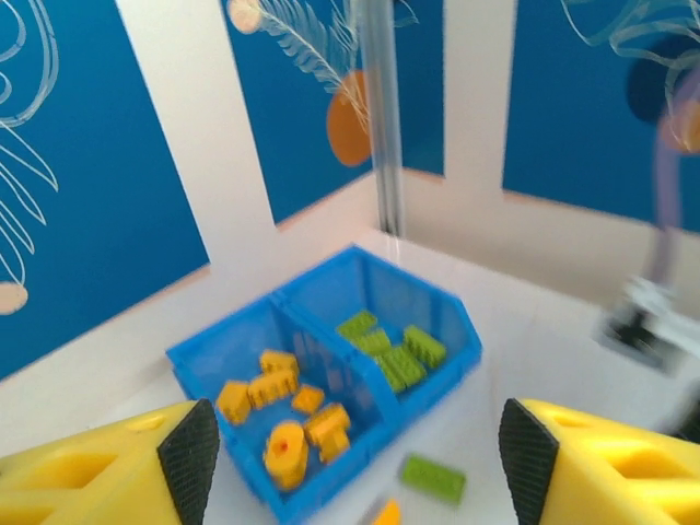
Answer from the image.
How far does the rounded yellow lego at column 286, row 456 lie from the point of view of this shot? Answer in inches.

It's roughly 18.3 inches from the lens.

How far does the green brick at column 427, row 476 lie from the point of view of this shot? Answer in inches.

It's roughly 17.9 inches from the lens.

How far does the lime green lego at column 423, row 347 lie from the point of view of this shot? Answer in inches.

It's roughly 22.6 inches from the lens.

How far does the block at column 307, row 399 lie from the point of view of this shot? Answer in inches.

It's roughly 21.6 inches from the lens.

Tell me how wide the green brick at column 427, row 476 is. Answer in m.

0.032 metres or so.

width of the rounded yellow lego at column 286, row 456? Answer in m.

Something like 0.048 metres.

